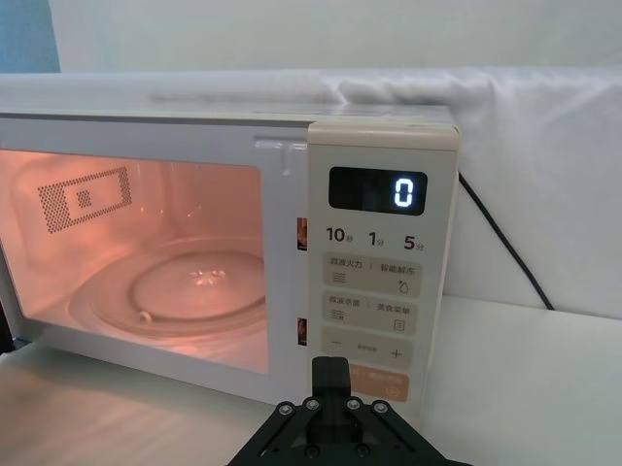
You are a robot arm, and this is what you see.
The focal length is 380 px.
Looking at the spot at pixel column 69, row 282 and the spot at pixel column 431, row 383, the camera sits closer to the spot at pixel column 431, row 383.
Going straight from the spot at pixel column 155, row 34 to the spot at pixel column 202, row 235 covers 38.8 centimeters.
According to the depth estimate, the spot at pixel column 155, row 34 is 67.9 centimeters from the camera.
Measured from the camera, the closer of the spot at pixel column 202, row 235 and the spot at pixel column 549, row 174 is the spot at pixel column 549, row 174.
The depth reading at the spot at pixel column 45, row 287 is 42.1 centimeters.
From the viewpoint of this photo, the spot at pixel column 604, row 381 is 38.3 centimeters away.
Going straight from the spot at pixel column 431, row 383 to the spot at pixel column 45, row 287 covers 42.7 centimeters.
